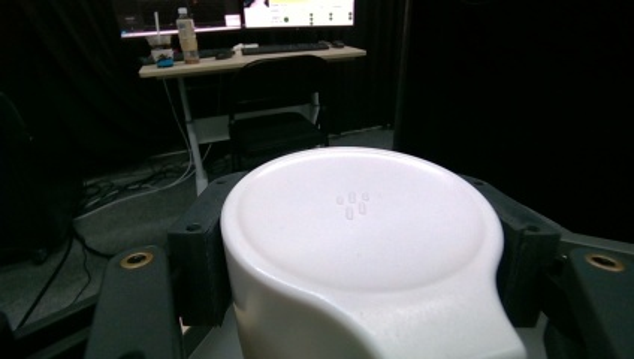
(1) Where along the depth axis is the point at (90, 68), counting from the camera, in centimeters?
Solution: about 170.7cm
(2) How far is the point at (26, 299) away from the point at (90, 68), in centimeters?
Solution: about 115.6cm
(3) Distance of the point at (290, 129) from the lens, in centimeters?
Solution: about 164.6cm
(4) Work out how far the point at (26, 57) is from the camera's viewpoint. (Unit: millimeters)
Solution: about 1549mm
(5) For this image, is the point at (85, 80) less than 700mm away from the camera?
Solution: no
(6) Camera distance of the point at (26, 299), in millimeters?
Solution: about 1244mm
